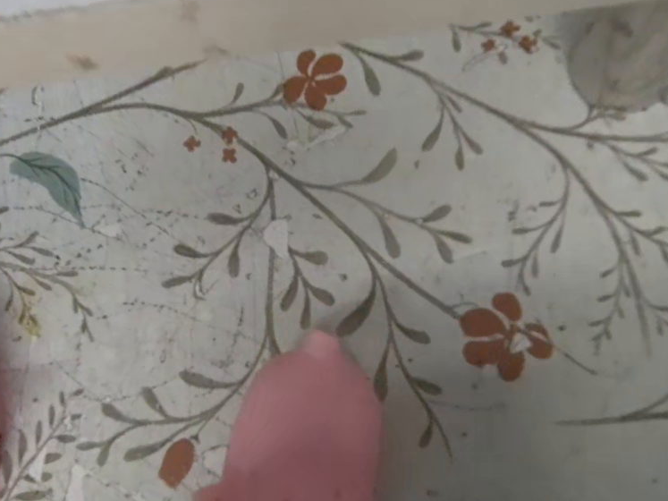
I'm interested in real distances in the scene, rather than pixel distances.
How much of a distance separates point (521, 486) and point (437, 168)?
0.230 feet

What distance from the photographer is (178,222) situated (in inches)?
6.00

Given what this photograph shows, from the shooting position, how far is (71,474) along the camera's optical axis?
0.140m

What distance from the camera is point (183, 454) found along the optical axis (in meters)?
0.137

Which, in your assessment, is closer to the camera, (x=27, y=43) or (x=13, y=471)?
(x=27, y=43)

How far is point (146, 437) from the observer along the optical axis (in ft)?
0.457

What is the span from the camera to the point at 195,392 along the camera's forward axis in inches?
5.54

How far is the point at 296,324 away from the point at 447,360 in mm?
36

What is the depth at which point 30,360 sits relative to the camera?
0.149 m

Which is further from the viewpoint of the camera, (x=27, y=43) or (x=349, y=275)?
(x=349, y=275)

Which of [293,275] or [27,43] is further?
[293,275]

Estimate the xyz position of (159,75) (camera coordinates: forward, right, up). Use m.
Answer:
(0.163, -0.046, 0.042)

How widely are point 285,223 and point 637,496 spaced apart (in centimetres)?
9.6

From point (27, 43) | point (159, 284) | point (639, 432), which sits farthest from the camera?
point (159, 284)

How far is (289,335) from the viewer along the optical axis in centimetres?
14.1

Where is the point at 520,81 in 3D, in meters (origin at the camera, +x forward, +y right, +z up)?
(0.149, 0.044, 0.037)

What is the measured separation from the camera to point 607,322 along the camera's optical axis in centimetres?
13.2

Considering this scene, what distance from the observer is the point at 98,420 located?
0.142m

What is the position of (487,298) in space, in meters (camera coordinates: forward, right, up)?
(0.137, 0.035, -0.011)

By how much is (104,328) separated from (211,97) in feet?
0.202

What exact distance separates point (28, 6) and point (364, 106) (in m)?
0.080

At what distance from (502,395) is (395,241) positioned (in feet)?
0.135

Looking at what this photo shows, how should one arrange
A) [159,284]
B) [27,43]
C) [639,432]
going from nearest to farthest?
1. [27,43]
2. [639,432]
3. [159,284]
